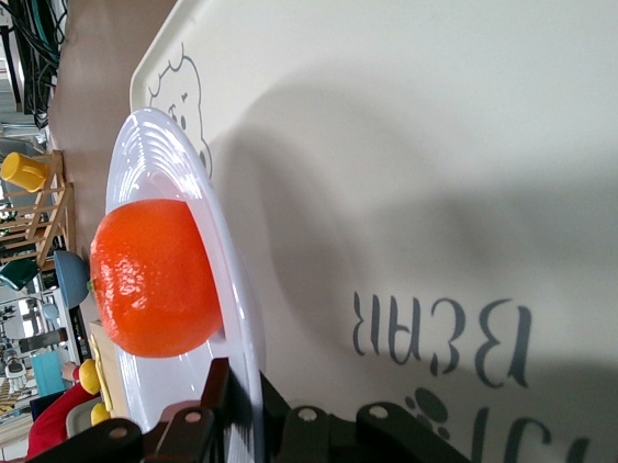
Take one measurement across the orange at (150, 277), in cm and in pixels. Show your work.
Physical size ≈ 7.0 cm
Opposite edges: (131, 204), (172, 356)
Size in pixels = √((172 - 131)² + (356 - 204)²) = 157 px
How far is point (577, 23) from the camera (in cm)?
10.2
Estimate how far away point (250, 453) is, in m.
0.132
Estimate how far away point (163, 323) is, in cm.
17.3
